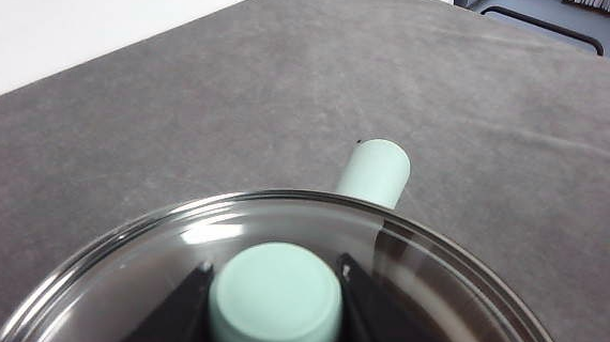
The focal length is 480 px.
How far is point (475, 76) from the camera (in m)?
0.567
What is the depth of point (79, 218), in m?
0.365
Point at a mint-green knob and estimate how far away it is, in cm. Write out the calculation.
Pixel: (275, 295)
Edges: (210, 312), (340, 312)
Apparent size = 340 − 210 = 130 px
True size ≈ 2.7 cm
Depth = focal length × true size / apparent size = 480 × 2.7 / 130 = 10.0 cm
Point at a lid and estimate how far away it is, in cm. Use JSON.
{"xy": [100, 295], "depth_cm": 15.3}
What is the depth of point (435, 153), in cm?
45.3
